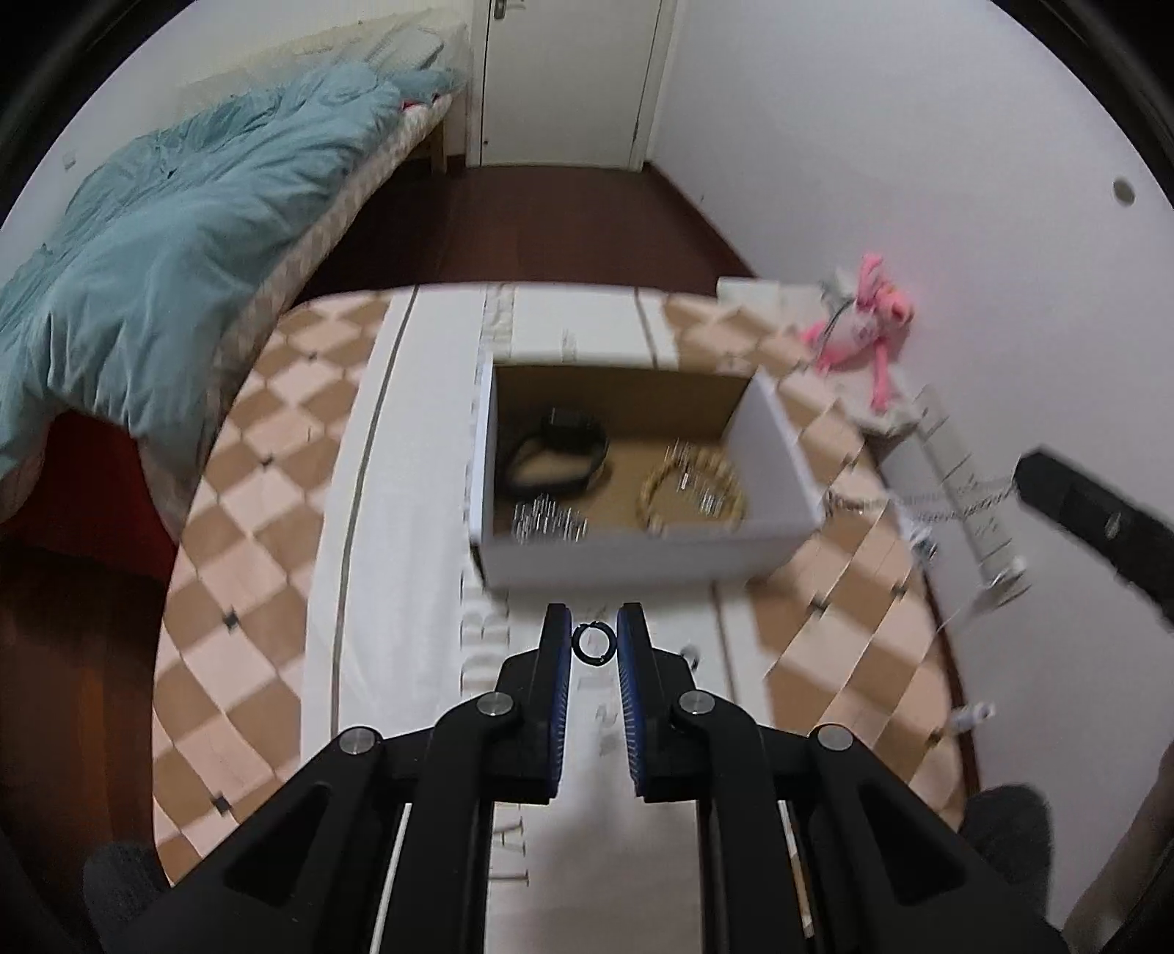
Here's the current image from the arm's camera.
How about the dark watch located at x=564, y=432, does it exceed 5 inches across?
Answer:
No.
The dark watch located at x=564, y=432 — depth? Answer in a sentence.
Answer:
I'd say 11 inches.
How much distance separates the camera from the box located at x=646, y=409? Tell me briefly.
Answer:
About 12 inches.
